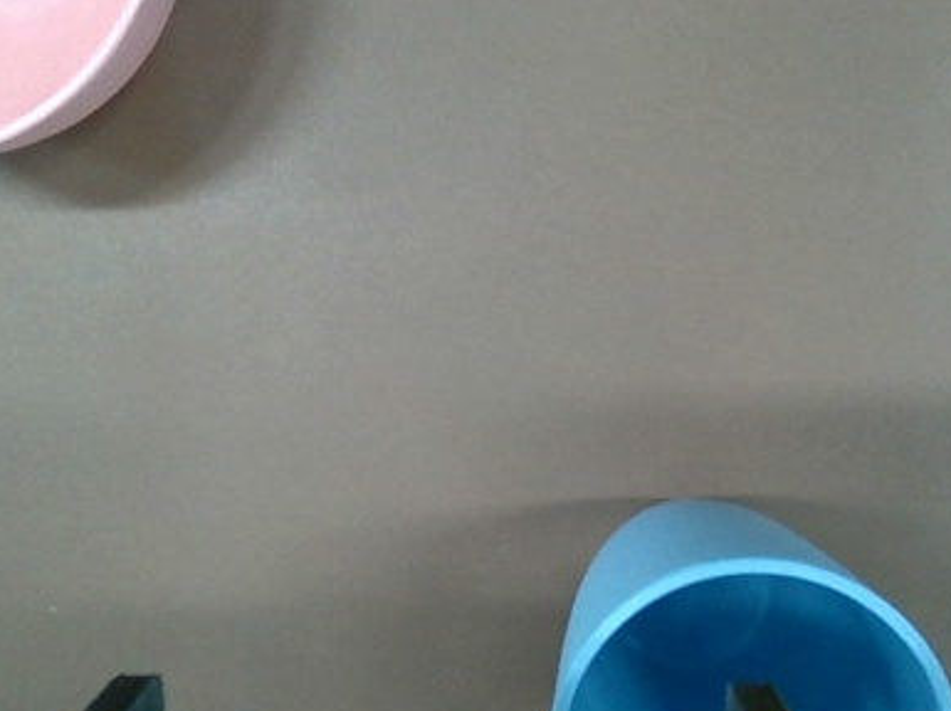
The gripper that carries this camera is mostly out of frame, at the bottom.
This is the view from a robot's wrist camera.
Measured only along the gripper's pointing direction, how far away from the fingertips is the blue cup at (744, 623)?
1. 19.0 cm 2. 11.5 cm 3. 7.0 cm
2.
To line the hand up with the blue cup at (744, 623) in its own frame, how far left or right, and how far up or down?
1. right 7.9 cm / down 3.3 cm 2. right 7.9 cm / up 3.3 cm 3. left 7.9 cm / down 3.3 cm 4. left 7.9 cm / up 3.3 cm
1.
